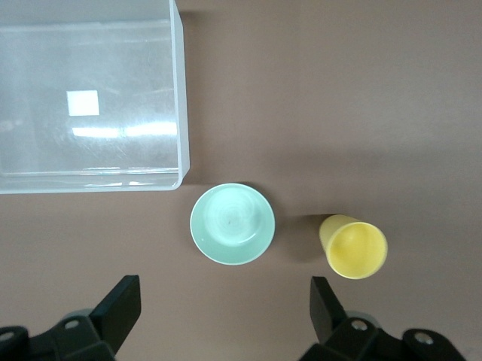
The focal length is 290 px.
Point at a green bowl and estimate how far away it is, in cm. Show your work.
Pixel: (231, 216)
Edges: (190, 224), (274, 224)
Span in the image = 274 − 190 = 84 px
Actual span ≈ 12.2 cm
Distance from the camera = focal length × actual span ÷ span in the image = 290 × 12.2 ÷ 84 = 42.1 cm
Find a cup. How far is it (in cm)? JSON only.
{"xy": [355, 247], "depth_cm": 43.5}
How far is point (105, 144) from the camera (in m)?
0.44
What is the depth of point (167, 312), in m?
0.48
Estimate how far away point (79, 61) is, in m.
0.42
